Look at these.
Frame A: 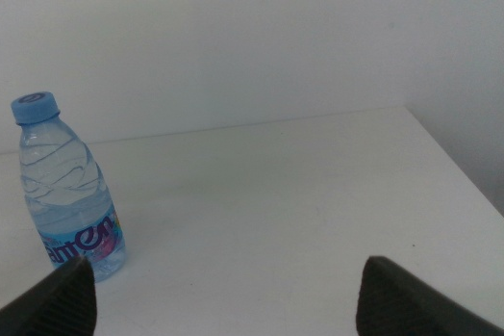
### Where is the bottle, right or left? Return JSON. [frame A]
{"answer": "left"}

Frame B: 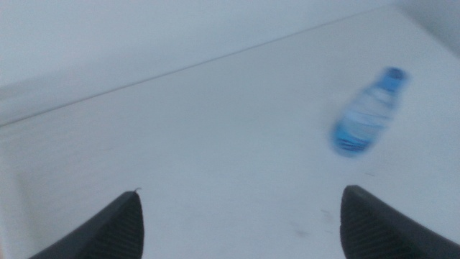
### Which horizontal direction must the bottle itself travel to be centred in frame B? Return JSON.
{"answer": "left"}

